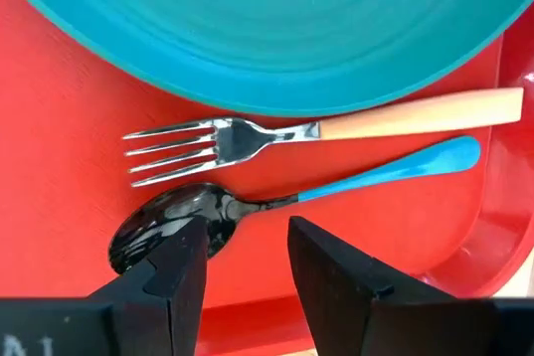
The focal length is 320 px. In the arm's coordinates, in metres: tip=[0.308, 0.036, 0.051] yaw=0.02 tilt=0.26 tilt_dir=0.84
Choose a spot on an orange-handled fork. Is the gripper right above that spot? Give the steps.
Orange-handled fork: at (298, 132)
Spot straight below the gripper: (227, 206)
Offset right in the picture ~ 0.036 m
Offset up in the picture ~ 0.034 m
Picture right, in the arm's axes = (cos(yaw), sin(yaw)) = (cos(0.02), sin(0.02)) = (1.000, 0.020)
Picture up, in the arm's axes = (-sin(yaw), cos(yaw)) = (-0.020, 1.000)
Move = offset right * picture right + offset up * picture up = 0.036 * (1.000, 0.020) + 0.034 * (-0.020, 1.000) = (0.035, 0.035) m
Goal = tip + move = (0.308, 0.036) + (0.035, 0.035) = (0.343, 0.071) m
Distance to move = sqrt(0.035**2 + 0.035**2) = 0.049 m
Lined up (within 0.02 m)? 0.049 >= 0.02, so no
